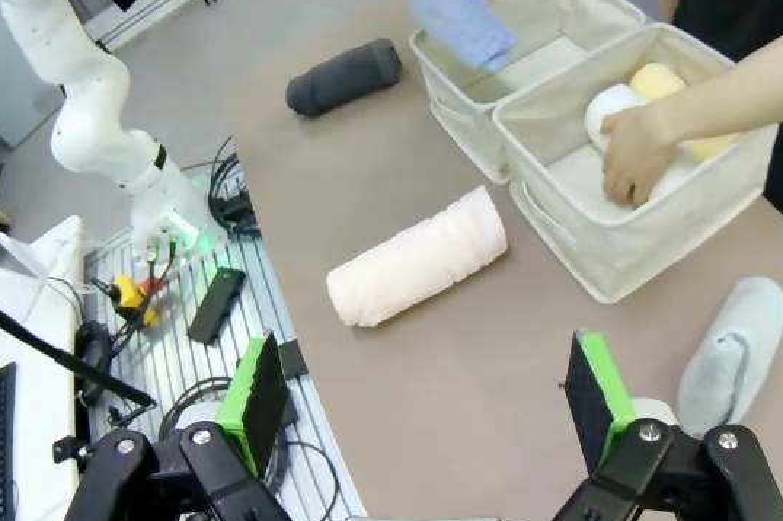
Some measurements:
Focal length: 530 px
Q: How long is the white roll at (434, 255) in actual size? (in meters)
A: 0.210 meters
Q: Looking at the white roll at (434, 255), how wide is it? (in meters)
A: 0.082 meters
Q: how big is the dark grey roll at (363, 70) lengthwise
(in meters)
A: 0.208 meters
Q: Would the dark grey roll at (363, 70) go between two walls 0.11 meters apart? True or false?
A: True
